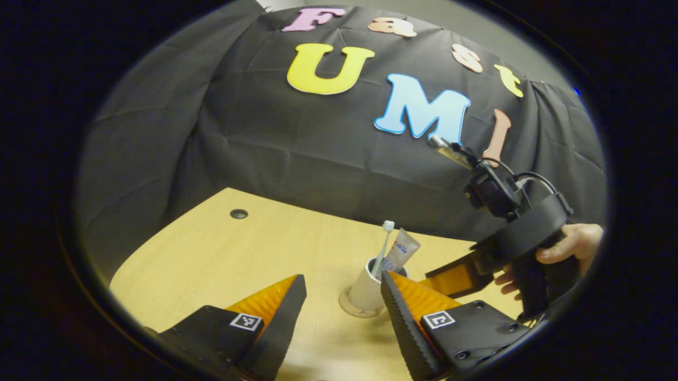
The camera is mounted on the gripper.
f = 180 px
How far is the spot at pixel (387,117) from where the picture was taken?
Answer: The depth is 67.9 cm.
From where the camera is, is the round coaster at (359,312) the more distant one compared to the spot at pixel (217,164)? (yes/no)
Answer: no
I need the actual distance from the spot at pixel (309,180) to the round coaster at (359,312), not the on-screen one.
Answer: Approximately 61.0 cm.
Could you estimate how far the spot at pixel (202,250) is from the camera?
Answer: Looks like 30.6 cm.
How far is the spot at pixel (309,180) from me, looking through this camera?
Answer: That's 76.1 cm.
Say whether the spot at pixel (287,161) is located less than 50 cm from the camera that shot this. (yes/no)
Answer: no
